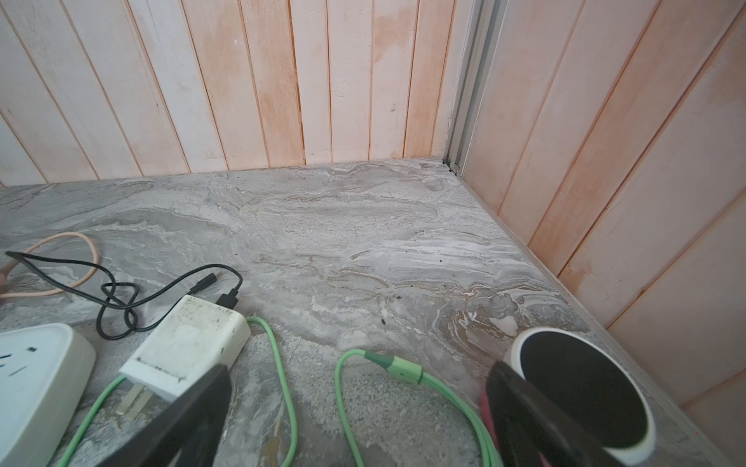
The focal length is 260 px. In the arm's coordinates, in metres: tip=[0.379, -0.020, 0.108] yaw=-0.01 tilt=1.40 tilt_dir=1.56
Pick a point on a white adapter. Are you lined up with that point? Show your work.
White adapter: pixel (200, 337)
Going straight down, the gripper lands at: (355, 465)
Error right in the image ≈ -0.105 m
Error up in the image ≈ 0.056 m
Image right, in the arm's axes = (cos(yaw), sin(yaw)) = (cos(-0.01), sin(-0.01)) = (1.000, -0.010)
Image up, in the arm's axes = (-sin(yaw), cos(yaw)) = (0.010, 1.000)
Move = error right × image right + error up × image up = -0.105 × (1.000, -0.010) + 0.056 × (0.010, 1.000) = (-0.104, 0.057) m
Target = tip + move = (0.379, -0.020) + (-0.104, 0.057) = (0.275, 0.037) m
Distance to move = √((-0.104)² + 0.057²) = 0.119 m
Lined up (within 0.02 m)? 0.119 ≥ 0.02, so no
